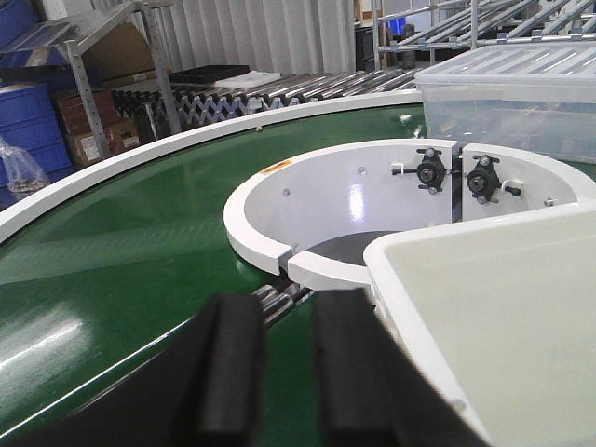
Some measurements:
Input: What's the range from the camera to the point at <570, 337>?
(A) 15.3 in (B) 9.3 in
Output: (A)
Input: Quick one: the point at <231, 370> or the point at <50, 104>, which is farther out from the camera?
(A) the point at <231, 370> (B) the point at <50, 104>
Output: (B)
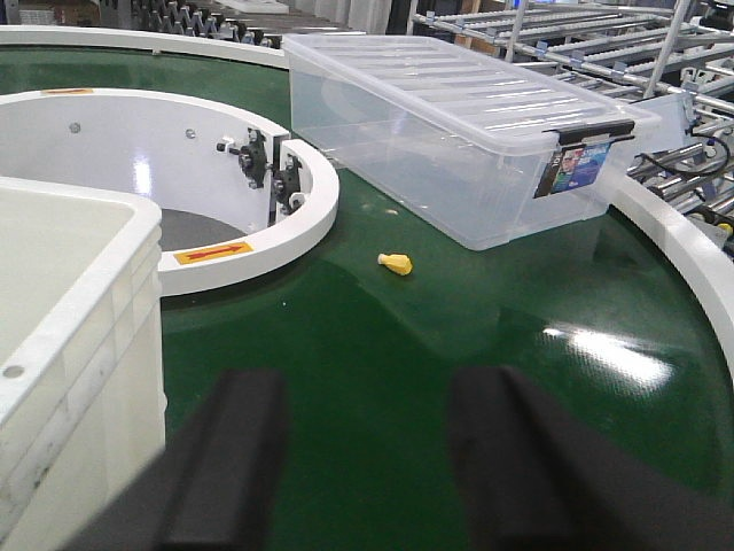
Input: What's the range from the camera to the point at <242, 94>?
(A) 87.4 in (B) 50.3 in
Output: (B)
Input: Quick one: the point at <112, 196> or the point at <242, 326>, which is farther out from the camera?
(A) the point at <242, 326> (B) the point at <112, 196>
Output: (A)
